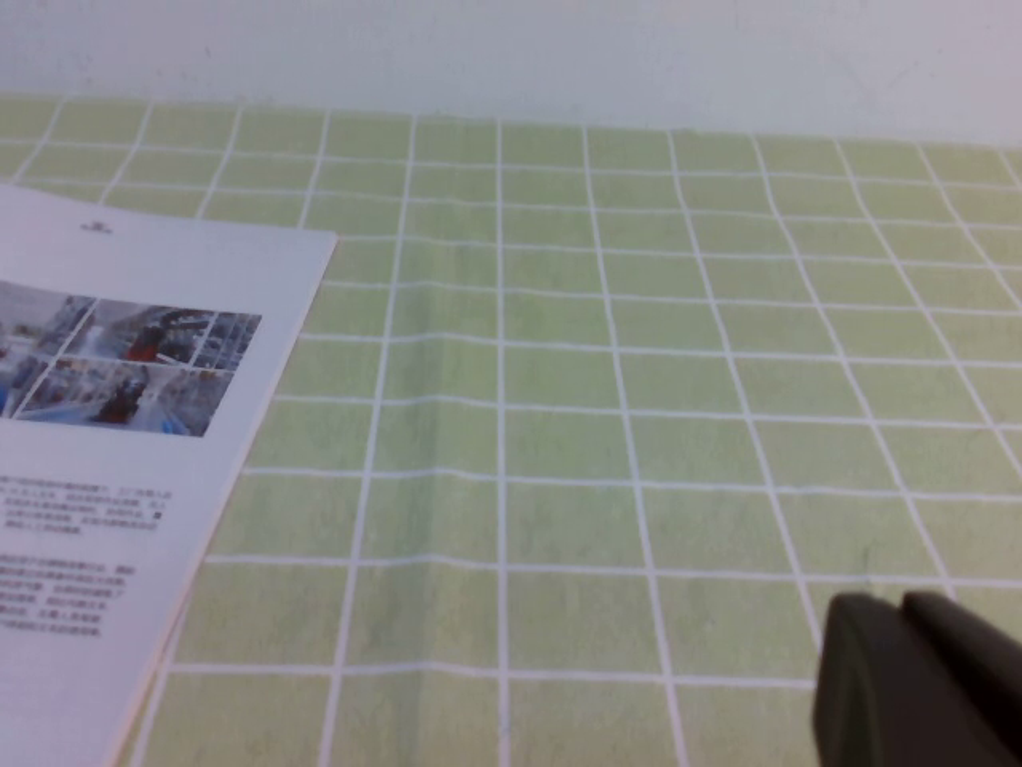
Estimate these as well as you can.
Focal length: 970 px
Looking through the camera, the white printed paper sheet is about 0.388 m away.
